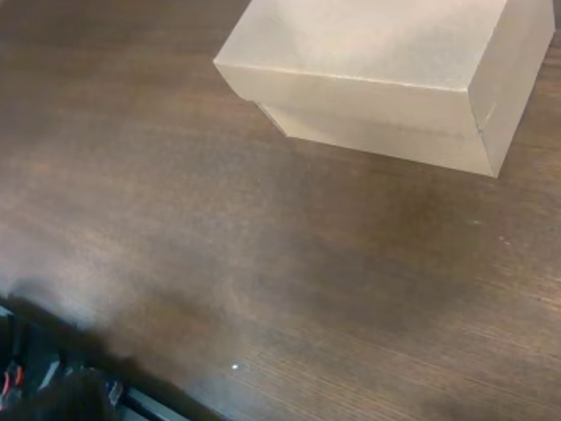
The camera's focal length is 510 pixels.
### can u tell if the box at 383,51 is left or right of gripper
right

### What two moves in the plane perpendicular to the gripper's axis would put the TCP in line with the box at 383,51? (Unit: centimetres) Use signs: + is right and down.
[1.5, -2.8]

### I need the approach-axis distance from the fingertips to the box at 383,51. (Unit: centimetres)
24.7

